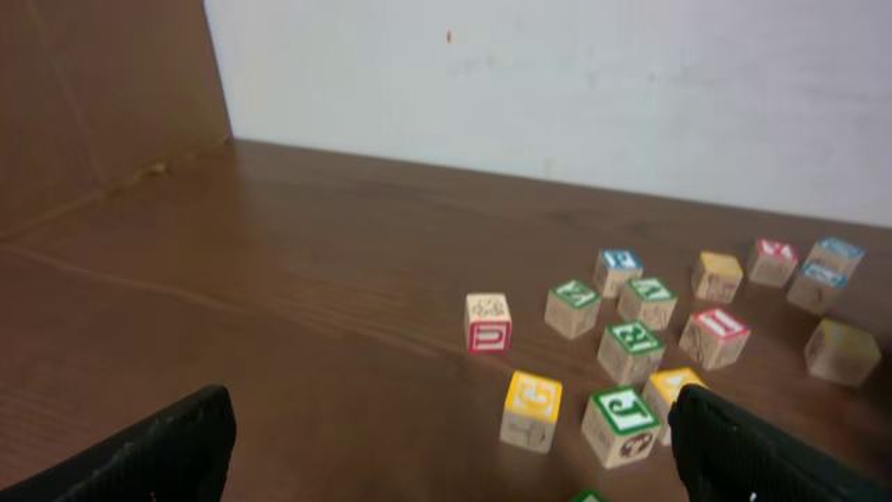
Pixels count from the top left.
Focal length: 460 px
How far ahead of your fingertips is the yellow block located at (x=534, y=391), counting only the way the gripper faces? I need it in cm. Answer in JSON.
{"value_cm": 13.2}
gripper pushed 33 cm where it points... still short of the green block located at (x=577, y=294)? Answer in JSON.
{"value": false}
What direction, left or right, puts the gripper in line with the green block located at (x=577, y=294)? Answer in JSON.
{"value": "right"}
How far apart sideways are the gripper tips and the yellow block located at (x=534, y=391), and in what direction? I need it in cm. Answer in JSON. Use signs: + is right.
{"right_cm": 5.0}
